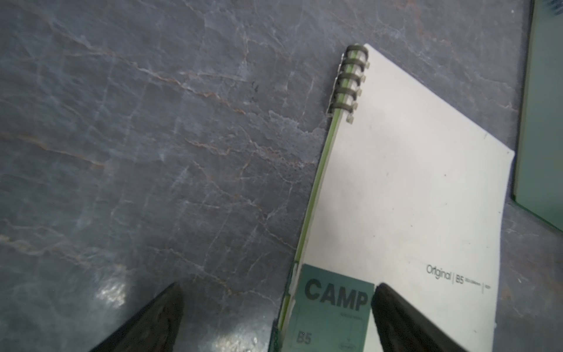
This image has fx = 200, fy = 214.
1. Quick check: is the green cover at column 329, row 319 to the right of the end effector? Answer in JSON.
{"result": true}
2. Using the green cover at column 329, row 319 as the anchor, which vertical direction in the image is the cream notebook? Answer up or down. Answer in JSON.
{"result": "up"}
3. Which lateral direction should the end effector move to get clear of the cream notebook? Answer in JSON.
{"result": "left"}
